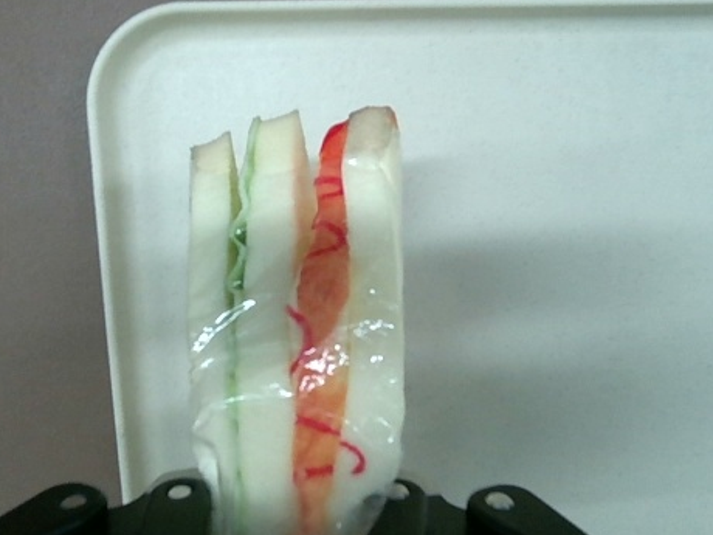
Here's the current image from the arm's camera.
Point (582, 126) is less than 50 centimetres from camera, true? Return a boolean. true
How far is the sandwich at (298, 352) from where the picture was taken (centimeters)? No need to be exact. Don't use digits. twelve centimetres
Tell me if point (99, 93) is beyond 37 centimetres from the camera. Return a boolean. false
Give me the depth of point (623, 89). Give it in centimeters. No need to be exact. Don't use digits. twenty-two centimetres
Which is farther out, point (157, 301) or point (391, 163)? point (157, 301)
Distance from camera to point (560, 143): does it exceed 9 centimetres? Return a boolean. true
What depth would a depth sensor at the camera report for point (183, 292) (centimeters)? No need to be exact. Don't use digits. twenty-two centimetres
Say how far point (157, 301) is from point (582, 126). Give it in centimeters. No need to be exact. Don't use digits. seventeen centimetres
